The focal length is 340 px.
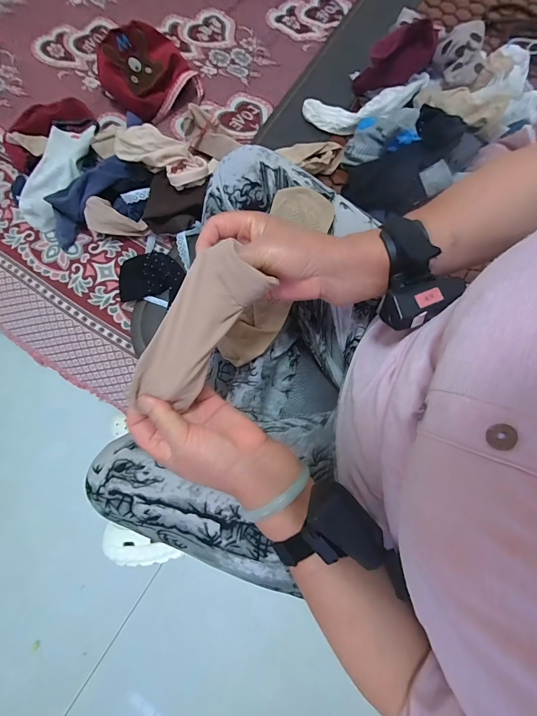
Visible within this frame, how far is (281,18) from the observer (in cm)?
68.3

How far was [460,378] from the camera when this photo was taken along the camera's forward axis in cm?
18.7

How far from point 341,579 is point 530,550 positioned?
0.169m

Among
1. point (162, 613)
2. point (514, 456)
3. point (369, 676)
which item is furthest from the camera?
point (162, 613)

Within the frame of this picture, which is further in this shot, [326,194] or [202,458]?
[326,194]

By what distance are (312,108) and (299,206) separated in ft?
0.999

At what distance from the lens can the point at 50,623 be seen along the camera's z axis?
935 mm

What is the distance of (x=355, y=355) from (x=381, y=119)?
424 mm

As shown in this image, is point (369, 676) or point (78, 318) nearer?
point (369, 676)

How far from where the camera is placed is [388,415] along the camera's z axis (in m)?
0.269

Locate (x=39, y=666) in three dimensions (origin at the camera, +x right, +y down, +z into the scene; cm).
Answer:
(-59.5, 80.4, 88.4)

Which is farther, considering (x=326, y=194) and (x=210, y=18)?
(x=210, y=18)

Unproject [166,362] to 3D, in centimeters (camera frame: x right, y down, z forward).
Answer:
(-9.0, 0.4, 29.9)

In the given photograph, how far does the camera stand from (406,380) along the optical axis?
0.266 meters

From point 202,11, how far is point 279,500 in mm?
924

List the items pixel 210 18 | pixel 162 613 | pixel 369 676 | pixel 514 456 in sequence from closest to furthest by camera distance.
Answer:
pixel 514 456 < pixel 369 676 < pixel 210 18 < pixel 162 613

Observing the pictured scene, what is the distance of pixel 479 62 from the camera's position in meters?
0.517

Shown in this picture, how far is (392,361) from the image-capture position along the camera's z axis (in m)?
0.307

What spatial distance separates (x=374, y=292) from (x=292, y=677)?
1.171 m

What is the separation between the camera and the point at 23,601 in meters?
0.983

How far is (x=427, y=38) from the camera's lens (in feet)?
1.627

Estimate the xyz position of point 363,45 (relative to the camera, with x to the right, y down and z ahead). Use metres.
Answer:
(0.177, -0.585, 0.635)

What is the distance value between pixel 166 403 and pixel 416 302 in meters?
0.234
